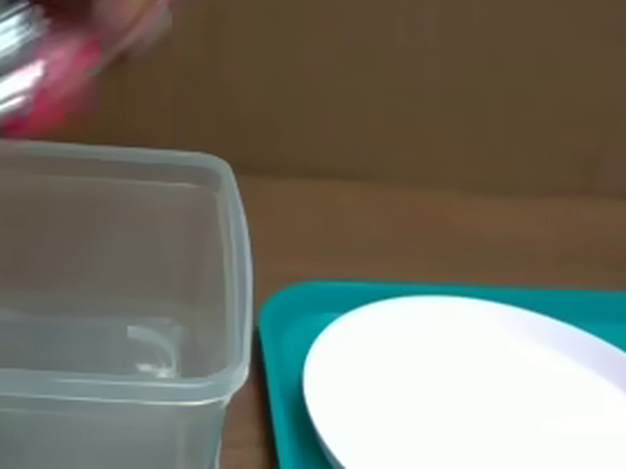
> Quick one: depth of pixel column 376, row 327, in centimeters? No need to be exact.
Estimated at 40 centimeters.
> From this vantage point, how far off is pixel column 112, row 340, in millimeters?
It's 386 millimeters away.
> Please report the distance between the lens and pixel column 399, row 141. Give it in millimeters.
The depth is 620 millimeters.
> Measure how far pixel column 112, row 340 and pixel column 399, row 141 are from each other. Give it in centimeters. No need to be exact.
Roughly 32 centimeters in a straight line.
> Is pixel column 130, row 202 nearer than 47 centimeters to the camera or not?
Yes.
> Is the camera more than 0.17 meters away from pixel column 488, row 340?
Yes.
